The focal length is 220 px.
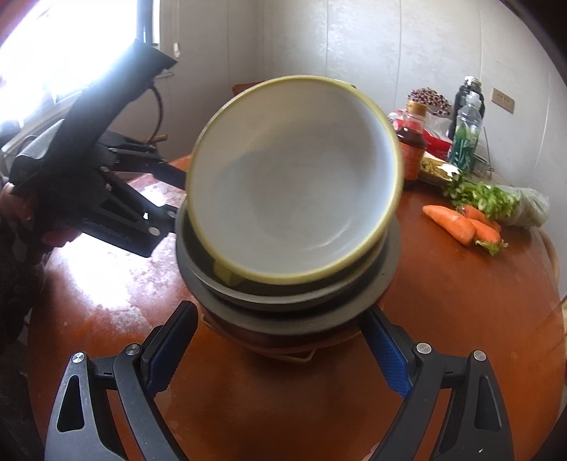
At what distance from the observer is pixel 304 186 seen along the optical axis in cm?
11.4

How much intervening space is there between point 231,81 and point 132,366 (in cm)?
139.8

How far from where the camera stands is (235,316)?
0.313 feet

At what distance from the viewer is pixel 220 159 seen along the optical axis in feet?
0.39

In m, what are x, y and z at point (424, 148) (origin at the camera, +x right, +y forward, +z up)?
(0.240, 0.281, 0.155)

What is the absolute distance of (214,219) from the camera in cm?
11.0

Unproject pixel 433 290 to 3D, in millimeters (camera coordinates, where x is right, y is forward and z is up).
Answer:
(153, 175, -49)

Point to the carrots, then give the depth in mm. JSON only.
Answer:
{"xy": [457, 220], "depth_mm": 224}

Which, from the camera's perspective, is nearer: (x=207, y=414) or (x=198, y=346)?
(x=207, y=414)

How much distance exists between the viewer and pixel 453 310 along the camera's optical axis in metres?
0.16

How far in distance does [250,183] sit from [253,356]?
11.6 cm

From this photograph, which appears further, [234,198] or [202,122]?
[202,122]

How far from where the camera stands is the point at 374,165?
0.09 meters

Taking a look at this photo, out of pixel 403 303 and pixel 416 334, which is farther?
pixel 403 303

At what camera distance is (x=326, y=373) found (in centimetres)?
12.9

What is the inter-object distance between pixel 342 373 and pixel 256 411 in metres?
0.06

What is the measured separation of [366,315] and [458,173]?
0.37 metres

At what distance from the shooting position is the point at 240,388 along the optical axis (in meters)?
0.12
